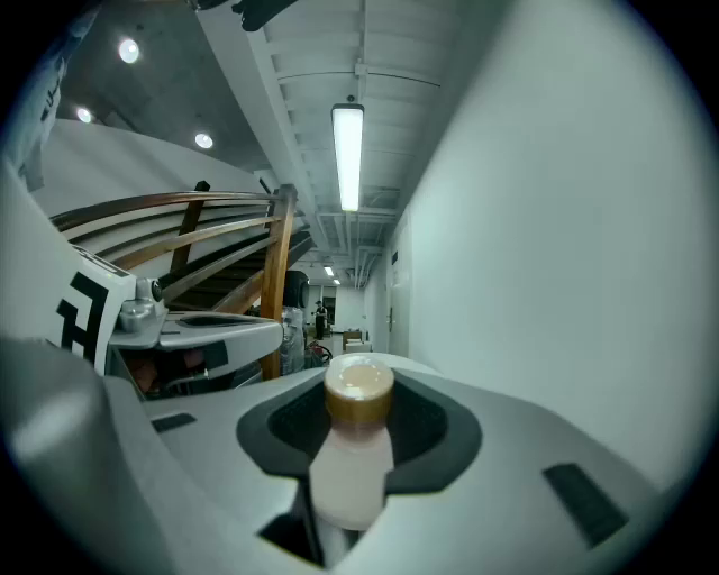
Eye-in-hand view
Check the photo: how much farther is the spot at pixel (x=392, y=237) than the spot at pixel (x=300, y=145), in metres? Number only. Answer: 0.94
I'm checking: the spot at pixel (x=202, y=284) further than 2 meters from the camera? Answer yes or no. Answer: No
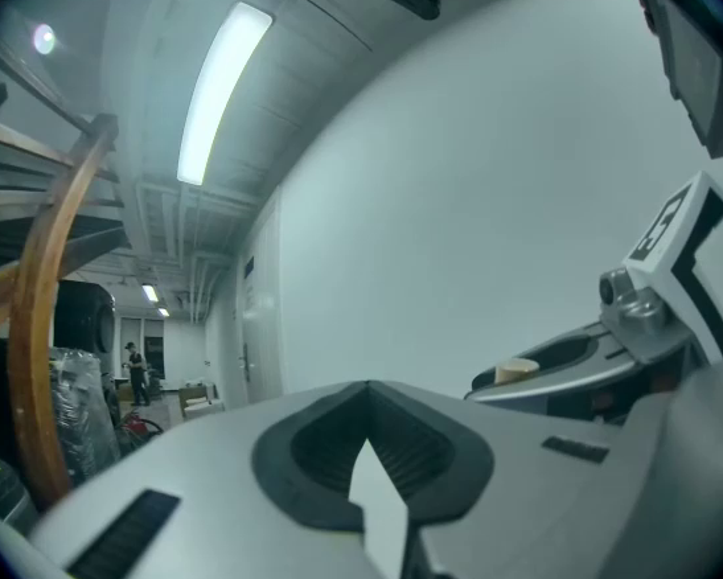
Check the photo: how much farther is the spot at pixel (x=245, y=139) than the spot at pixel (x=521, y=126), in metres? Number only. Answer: 0.71
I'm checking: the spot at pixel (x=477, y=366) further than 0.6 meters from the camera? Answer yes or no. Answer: No
